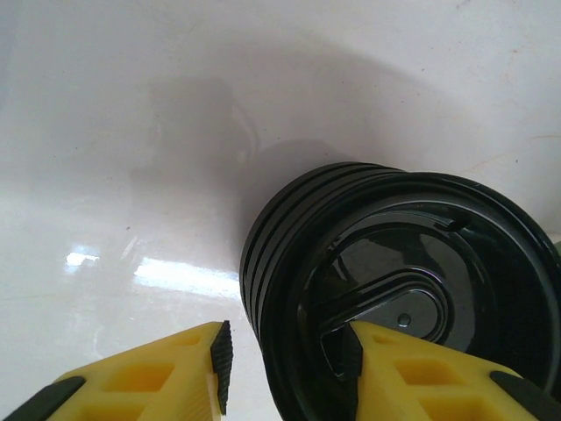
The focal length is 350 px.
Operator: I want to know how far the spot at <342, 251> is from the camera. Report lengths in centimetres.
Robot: The depth is 10.3 cm.
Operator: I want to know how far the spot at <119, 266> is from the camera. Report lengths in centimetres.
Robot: The depth is 14.1 cm.
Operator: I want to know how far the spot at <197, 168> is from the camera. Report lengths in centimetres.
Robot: The depth is 13.8 cm.
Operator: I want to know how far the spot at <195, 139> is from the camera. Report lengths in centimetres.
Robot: The depth is 13.5 cm.
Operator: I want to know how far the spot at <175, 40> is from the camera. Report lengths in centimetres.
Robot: The depth is 12.5 cm.
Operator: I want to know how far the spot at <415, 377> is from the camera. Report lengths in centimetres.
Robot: The depth is 7.1 cm.
